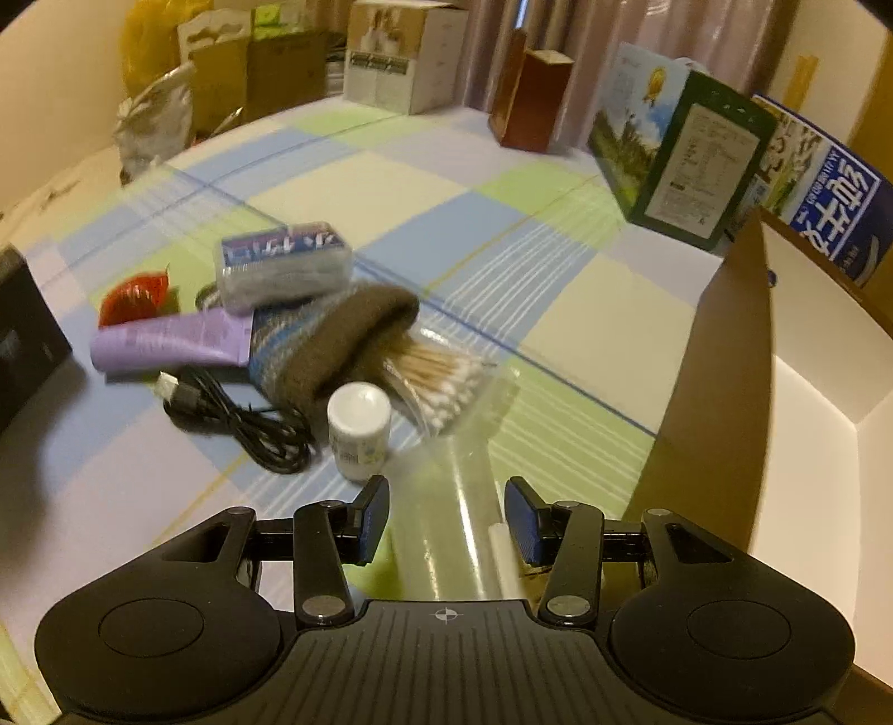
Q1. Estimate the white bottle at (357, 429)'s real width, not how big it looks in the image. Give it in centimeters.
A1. ~2.6 cm.

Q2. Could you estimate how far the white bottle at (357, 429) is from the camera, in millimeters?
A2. ~164 mm.

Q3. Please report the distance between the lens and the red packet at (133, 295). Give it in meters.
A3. ~0.213 m.

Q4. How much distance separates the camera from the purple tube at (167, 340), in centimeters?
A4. ~19.9 cm.

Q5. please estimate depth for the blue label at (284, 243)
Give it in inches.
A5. ~9.1 in.

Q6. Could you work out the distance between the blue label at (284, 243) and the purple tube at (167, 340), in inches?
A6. ~3.6 in.

